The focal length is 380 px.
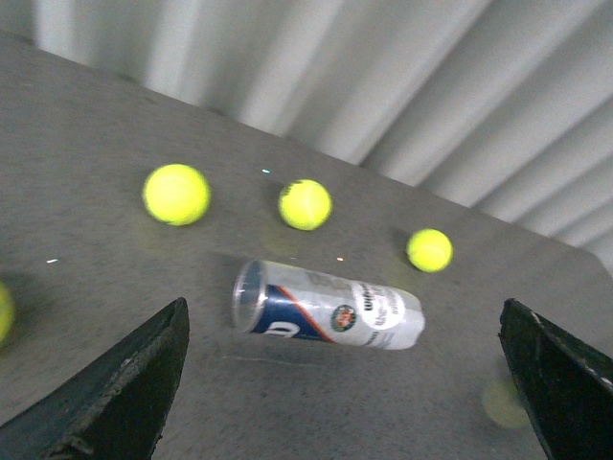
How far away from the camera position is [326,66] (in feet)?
1.883

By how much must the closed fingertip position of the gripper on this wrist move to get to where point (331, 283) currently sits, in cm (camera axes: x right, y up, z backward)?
(1.8, -2.8, -29.5)

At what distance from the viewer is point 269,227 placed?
50.8 cm

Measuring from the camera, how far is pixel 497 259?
781 millimetres

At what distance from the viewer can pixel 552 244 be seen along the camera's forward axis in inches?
38.49

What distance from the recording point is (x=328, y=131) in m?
0.668

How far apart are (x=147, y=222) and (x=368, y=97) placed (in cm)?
39.6

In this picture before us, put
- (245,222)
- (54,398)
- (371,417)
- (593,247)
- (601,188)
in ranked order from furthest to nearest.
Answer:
(593,247) > (601,188) > (245,222) > (371,417) > (54,398)

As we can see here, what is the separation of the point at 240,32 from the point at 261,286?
0.369 metres

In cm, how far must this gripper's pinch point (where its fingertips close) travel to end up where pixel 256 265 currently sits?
29.0

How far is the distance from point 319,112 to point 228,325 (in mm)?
402

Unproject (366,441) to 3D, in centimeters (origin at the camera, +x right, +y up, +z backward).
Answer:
(6.2, -21.1, -38.9)

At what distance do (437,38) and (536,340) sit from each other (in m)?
0.560

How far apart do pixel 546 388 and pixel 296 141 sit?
2.072 feet

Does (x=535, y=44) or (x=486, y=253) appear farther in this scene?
(x=486, y=253)

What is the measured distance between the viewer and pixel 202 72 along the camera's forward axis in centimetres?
55.2

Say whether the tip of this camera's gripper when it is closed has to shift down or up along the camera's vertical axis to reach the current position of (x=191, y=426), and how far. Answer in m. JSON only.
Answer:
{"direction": "down", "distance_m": 0.139}

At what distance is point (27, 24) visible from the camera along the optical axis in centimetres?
49.2

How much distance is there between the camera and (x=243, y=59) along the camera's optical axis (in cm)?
55.6

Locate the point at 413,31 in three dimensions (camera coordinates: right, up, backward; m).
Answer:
(0.152, 0.290, -0.539)

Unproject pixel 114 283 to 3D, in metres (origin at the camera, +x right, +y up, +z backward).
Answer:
(-0.181, -0.045, -0.358)

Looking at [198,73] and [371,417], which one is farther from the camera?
[198,73]

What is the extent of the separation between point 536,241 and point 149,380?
3.455 feet

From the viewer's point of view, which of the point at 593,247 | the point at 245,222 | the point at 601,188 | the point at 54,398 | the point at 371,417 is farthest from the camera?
the point at 593,247

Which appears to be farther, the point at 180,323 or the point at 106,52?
the point at 106,52

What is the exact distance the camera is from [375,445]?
0.391 metres

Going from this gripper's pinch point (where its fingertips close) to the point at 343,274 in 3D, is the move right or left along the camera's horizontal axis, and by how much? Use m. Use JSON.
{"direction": "right", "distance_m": 0.042}
